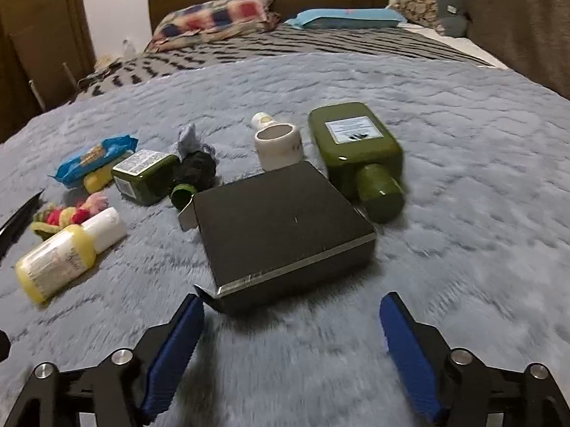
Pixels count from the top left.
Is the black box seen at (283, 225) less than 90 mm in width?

yes

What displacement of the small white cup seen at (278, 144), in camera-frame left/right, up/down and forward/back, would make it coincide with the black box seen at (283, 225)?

5 mm to the right, 56 mm down and 70 mm back

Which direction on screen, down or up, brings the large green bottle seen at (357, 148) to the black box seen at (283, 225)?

down

